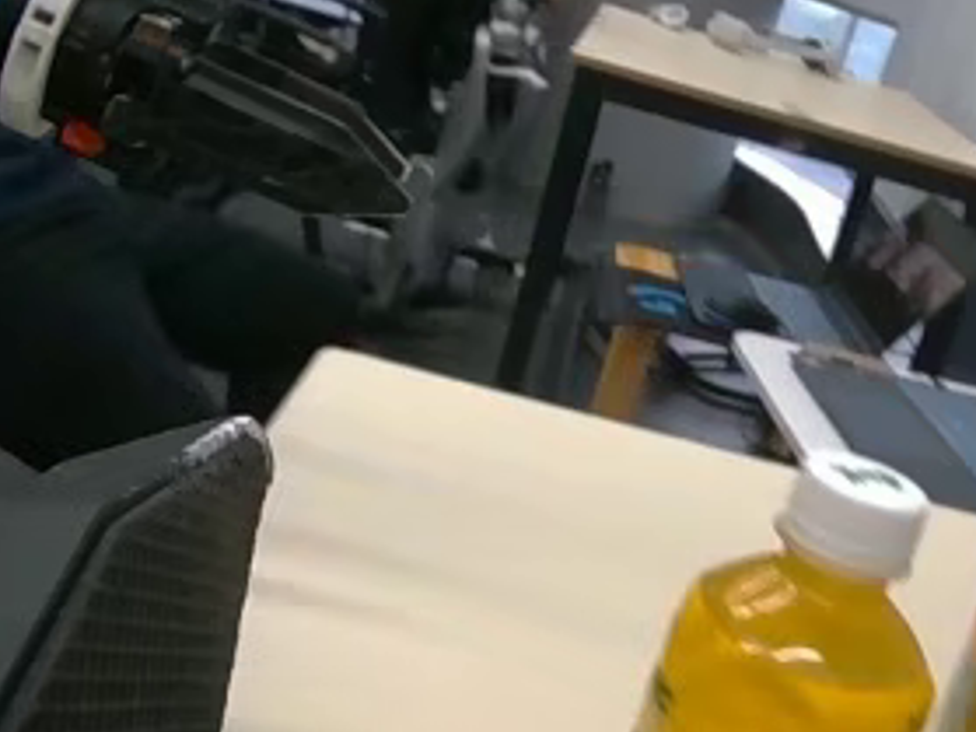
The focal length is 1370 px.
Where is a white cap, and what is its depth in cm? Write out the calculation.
Position in the image: (851, 516)
Edges: (790, 489), (917, 540)
Apparent size = √((917 - 790)² + (540 - 489)²) = 137 px
Actual size ≈ 2.9 cm
Distance from the camera = focal length × actual size / apparent size = 1370 × 2.9 / 137 = 29.0 cm
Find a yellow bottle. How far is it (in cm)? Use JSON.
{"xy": [788, 695], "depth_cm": 29.4}
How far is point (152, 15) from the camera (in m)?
0.377
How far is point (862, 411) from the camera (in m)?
1.260
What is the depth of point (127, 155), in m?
0.401
